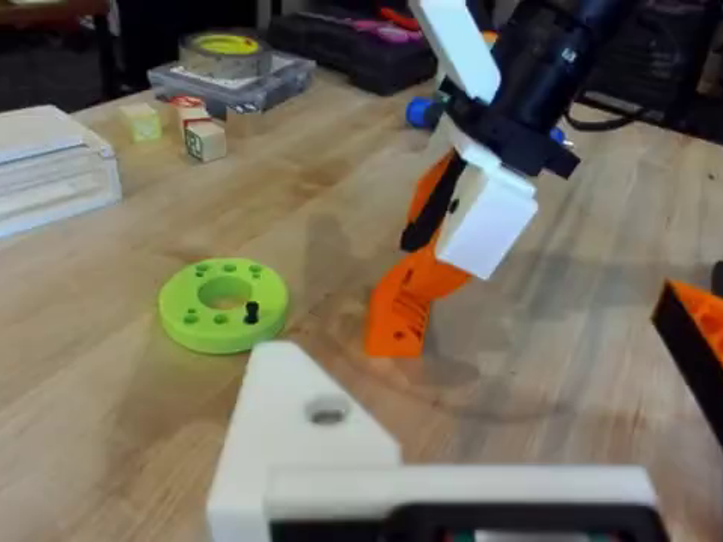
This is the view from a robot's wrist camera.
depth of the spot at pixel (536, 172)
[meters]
About 0.294 m
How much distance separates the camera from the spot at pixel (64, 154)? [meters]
About 0.487 m
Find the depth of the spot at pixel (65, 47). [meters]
About 3.355 m
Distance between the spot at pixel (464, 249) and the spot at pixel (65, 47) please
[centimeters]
About 376.1 cm
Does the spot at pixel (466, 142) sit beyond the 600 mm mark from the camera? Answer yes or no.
No
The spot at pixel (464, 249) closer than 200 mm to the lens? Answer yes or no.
No
